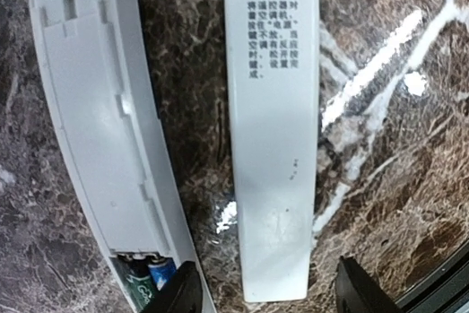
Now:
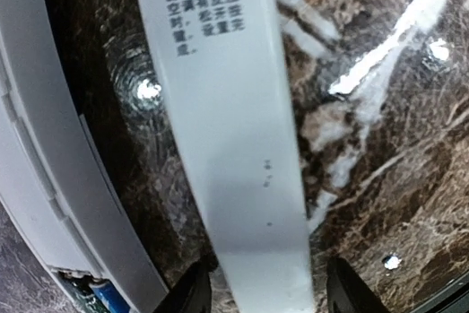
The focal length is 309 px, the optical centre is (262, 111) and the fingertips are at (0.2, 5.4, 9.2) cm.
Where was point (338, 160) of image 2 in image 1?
[352, 158]
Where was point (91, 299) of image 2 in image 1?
[145, 280]
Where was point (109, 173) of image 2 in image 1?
[174, 170]
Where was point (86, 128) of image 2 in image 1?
[161, 130]
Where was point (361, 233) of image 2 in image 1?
[366, 219]
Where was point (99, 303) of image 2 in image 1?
[152, 284]
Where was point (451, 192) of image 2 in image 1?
[432, 186]
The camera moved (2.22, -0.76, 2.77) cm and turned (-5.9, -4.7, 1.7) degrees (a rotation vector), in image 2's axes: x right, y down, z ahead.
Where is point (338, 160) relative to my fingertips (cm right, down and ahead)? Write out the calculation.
Match in image 1: (352, 158)
Lens distortion: too large to triangulate
Depth by eye ≈ 7.8 cm
Right of the camera = (x - centre x) · depth / focal length = (338 - 262) · 7.8 / 309 = 1.9 cm
Down from the camera = (y - centre y) · depth / focal length = (160 - 111) · 7.8 / 309 = 1.2 cm
Offset = (right, down, depth) - fingertips = (1.9, 1.2, 7.8) - (0.2, 5.4, 9.2) = (1.7, -4.2, -1.4) cm
Between the fingers? no
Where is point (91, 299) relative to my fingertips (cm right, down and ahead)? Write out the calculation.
Match in image 1: (145, 280)
Lens distortion: too large to triangulate
Depth by eye ≈ 7.5 cm
Right of the camera ≈ -5.4 cm
Down from the camera ≈ 6.0 cm
Offset = (right, down, depth) - fingertips = (-5.4, 6.0, 7.5) - (0.2, 5.4, 9.2) = (-5.6, 0.6, -1.7) cm
Between the fingers? no
